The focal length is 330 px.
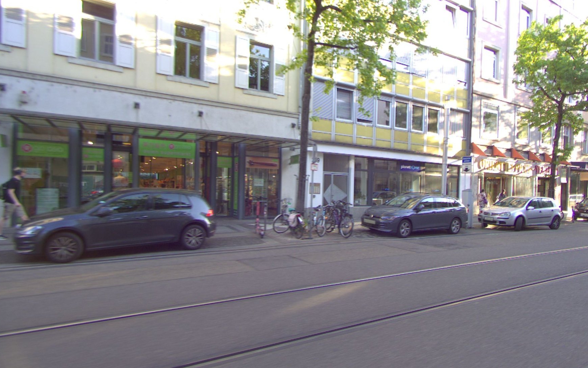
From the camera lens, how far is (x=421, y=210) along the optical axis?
11.7m

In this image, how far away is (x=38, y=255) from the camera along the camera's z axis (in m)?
7.15

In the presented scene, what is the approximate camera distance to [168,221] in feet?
26.2

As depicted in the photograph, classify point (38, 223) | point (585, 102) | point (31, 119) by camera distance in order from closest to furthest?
point (38, 223), point (31, 119), point (585, 102)

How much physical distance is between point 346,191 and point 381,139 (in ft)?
11.2

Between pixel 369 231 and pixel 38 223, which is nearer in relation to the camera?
pixel 38 223

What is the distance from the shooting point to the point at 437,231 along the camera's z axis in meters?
12.4

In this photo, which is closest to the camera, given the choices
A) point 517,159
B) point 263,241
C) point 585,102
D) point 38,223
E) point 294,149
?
point 38,223

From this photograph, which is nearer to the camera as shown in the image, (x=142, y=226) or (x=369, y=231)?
(x=142, y=226)

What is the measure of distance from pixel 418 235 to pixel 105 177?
11446 millimetres

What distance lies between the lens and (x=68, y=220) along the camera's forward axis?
22.8 ft

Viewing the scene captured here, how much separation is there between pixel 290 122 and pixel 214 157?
12.0 feet

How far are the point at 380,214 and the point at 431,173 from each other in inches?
541

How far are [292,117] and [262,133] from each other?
65.2 inches

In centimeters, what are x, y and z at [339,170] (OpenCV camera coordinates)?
(238, -71, 1738)

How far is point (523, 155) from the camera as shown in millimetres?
24510

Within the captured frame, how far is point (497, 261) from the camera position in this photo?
271 inches

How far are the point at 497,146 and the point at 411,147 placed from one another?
8.98 meters

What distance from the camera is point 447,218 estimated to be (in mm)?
12468

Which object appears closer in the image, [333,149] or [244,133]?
[244,133]

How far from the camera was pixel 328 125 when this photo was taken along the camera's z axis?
16.0 m

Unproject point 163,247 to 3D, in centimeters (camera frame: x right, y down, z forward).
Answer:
(-325, 153, 834)

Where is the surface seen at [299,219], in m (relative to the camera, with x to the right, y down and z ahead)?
(0.15, 0.99, 9.61)
